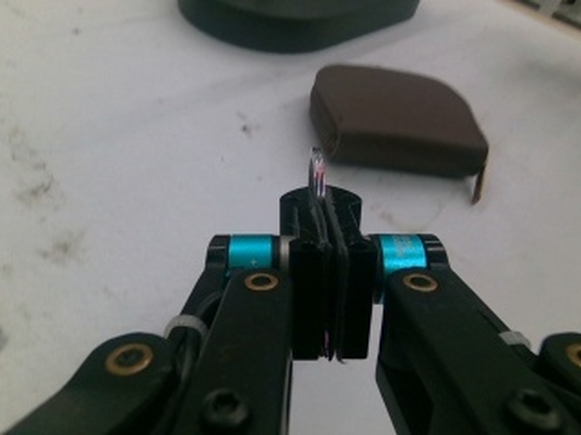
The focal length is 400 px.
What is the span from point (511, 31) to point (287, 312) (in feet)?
1.769

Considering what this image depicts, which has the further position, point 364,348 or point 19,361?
point 19,361

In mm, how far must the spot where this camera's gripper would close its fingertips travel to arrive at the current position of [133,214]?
113

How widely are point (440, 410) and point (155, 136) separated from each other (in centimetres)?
21.1

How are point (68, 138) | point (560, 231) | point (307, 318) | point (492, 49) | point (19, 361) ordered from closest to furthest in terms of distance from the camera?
1. point (307, 318)
2. point (19, 361)
3. point (68, 138)
4. point (560, 231)
5. point (492, 49)

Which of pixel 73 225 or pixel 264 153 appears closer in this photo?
pixel 73 225

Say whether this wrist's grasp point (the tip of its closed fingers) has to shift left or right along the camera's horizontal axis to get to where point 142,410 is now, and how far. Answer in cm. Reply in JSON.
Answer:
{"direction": "left", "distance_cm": 2.6}

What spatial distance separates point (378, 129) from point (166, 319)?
6.01 inches

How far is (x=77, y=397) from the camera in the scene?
51 millimetres

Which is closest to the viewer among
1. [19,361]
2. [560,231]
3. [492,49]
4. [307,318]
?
[307,318]

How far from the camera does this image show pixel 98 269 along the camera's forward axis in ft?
0.548

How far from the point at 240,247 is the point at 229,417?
46 mm

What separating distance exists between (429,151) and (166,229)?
15.6cm

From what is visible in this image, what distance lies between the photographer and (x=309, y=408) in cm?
14.8

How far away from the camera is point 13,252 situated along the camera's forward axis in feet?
0.537

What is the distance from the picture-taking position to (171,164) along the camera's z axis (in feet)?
0.708

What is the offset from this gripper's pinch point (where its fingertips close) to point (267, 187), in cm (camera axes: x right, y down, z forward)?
(-2.0, -2.4, 10.5)

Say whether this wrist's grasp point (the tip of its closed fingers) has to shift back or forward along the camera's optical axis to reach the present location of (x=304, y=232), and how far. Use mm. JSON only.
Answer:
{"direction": "back", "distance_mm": 24}

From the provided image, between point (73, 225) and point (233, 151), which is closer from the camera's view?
point (73, 225)

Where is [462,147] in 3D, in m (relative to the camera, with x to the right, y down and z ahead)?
(0.102, -0.042, 0.237)

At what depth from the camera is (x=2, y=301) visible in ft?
0.492

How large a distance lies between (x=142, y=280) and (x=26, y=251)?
5.1 cm

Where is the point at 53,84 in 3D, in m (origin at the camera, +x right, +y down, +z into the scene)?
(-0.147, -0.083, 0.239)

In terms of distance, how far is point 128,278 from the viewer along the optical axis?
0.167 meters

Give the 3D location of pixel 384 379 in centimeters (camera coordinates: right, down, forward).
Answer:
(1.9, 3.3, 8.0)

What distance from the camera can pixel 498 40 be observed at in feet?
1.455

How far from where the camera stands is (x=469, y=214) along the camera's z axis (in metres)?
0.239
